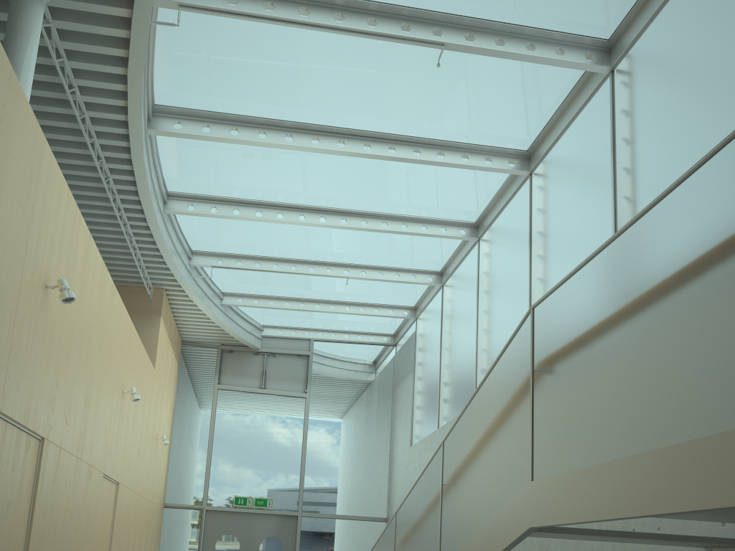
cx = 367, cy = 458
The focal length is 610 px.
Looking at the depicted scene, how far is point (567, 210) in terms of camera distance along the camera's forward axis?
6.48m

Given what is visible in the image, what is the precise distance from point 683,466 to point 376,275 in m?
9.09

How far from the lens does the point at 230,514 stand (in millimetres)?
12822

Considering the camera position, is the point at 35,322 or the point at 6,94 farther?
the point at 35,322

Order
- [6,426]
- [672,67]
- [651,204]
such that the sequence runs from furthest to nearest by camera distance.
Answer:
[672,67]
[6,426]
[651,204]

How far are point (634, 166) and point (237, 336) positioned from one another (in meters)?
8.76

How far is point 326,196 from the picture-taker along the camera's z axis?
836 cm

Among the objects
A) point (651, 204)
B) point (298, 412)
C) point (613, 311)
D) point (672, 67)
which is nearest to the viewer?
point (651, 204)

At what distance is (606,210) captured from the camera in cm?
571

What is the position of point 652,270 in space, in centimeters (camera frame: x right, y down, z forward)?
(113, -74, 241)

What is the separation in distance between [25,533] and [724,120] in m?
6.02

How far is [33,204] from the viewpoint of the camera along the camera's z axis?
4.33 meters

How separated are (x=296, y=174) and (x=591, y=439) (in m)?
6.50

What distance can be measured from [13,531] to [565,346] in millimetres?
4098

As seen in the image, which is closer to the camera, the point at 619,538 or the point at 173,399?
the point at 619,538

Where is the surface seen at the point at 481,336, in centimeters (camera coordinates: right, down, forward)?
(163, -173, 867)

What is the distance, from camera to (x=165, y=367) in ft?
36.4

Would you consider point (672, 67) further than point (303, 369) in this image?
No

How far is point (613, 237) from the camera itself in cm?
269

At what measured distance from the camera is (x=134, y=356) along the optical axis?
8.27 meters

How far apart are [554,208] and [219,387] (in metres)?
8.33

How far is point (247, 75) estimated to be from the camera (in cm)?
613

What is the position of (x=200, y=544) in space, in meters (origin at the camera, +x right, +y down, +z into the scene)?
(-3.43, 1.79, 12.53)
